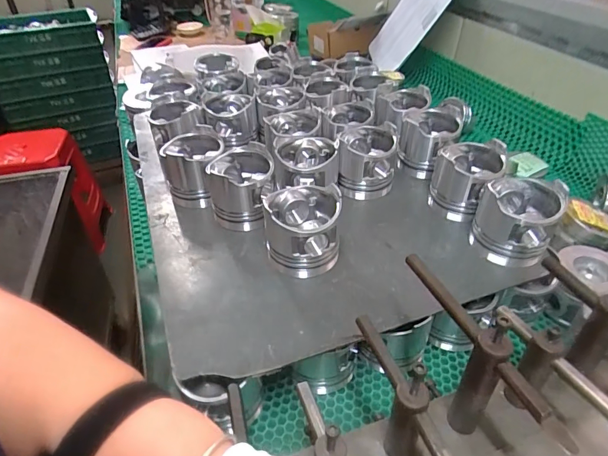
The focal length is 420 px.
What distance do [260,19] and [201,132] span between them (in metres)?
1.071

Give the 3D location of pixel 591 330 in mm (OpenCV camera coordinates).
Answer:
(244, 87, 355)

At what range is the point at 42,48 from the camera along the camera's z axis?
6.687 feet

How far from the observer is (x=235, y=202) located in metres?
0.581

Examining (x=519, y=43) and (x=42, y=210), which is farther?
(x=42, y=210)

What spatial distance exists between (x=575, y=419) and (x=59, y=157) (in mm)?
2229

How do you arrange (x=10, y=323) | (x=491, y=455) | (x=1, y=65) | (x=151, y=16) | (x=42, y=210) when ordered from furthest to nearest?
1. (x=1, y=65)
2. (x=151, y=16)
3. (x=42, y=210)
4. (x=491, y=455)
5. (x=10, y=323)

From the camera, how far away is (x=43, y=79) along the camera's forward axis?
210.4 cm

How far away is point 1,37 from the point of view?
202.9cm

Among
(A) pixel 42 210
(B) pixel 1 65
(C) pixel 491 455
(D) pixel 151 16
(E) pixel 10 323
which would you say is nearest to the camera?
(E) pixel 10 323

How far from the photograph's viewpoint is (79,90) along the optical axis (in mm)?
2106

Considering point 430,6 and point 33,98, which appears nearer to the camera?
point 430,6

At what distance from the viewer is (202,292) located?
0.522m

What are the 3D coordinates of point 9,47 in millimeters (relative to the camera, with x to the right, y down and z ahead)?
(-1434, -878, 2028)

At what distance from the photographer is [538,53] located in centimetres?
100.6

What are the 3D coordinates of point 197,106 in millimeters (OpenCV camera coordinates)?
(-202, -228, 786)

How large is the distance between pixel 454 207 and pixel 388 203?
0.098 meters

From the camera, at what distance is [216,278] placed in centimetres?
53.8

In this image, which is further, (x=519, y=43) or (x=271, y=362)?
(x=519, y=43)

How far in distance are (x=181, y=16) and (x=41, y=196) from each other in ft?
3.869

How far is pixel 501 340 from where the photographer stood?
286mm

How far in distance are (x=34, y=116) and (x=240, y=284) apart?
2213 mm

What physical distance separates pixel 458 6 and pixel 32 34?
6.350ft
